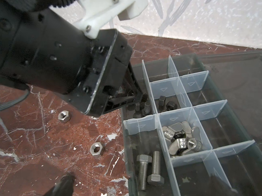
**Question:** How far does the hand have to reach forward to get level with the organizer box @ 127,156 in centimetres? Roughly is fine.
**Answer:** 10

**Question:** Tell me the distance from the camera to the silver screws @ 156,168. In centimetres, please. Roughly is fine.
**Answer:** 23

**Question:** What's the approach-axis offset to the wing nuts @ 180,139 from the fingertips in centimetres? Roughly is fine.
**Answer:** 12

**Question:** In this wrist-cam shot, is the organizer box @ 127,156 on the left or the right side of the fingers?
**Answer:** left

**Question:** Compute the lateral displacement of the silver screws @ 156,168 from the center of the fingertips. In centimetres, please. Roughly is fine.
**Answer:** 3 right

